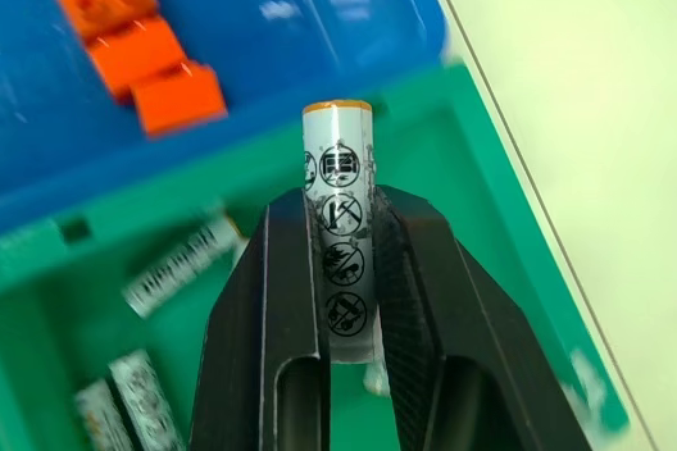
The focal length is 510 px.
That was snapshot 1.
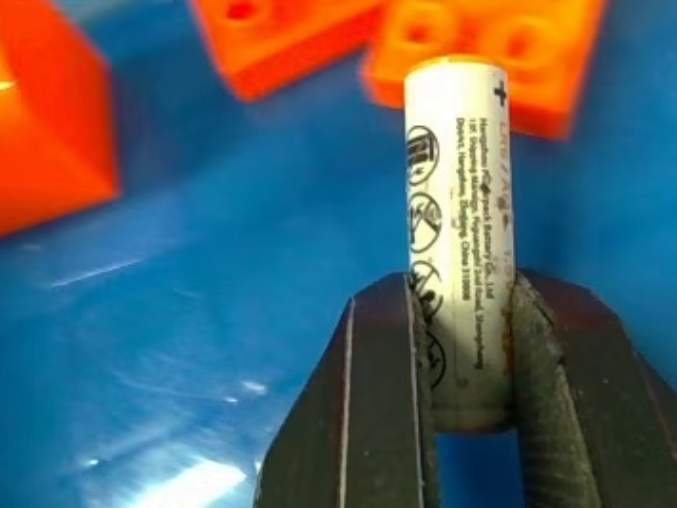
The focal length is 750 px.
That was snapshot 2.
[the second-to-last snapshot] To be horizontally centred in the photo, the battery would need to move right.
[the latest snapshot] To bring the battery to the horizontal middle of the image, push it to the left.
